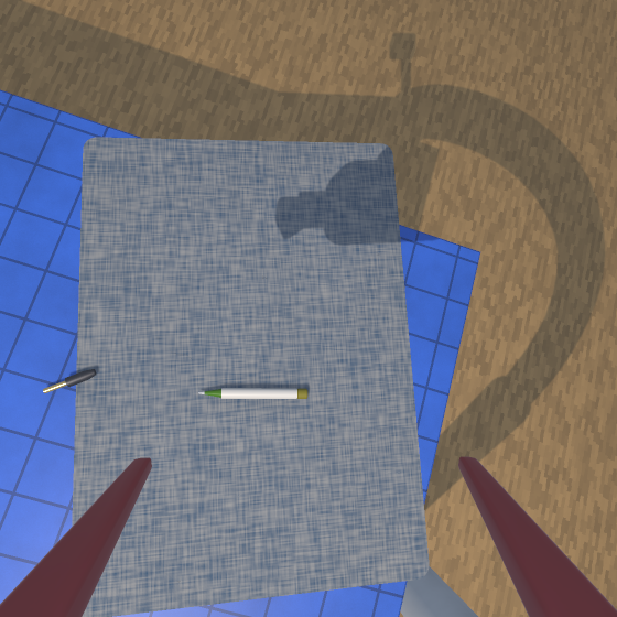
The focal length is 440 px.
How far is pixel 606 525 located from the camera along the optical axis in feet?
3.83

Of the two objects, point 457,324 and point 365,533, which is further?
point 457,324

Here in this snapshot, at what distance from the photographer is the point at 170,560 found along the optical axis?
0.34 meters

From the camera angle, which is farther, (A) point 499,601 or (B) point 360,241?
(A) point 499,601

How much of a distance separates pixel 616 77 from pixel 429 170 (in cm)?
73.7

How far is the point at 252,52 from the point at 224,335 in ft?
3.82

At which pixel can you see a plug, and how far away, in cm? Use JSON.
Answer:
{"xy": [72, 380], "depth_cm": 33.9}

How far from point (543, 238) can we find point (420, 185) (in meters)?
0.39

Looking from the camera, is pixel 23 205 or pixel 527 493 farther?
pixel 527 493

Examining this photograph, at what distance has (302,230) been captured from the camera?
1.284 feet

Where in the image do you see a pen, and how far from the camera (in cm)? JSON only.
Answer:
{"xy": [258, 393], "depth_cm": 35.5}

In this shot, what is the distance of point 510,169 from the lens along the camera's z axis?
1305 millimetres

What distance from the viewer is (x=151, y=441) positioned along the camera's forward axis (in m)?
0.35

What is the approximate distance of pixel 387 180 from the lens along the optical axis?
410mm

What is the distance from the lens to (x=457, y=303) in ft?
1.31

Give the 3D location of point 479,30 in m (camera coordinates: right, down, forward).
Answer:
(0.532, -0.863, 1.371)

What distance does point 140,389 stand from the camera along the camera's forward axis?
13.85 inches

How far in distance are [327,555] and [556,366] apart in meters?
1.10

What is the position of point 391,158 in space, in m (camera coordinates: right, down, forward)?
(0.078, -0.141, 0.415)
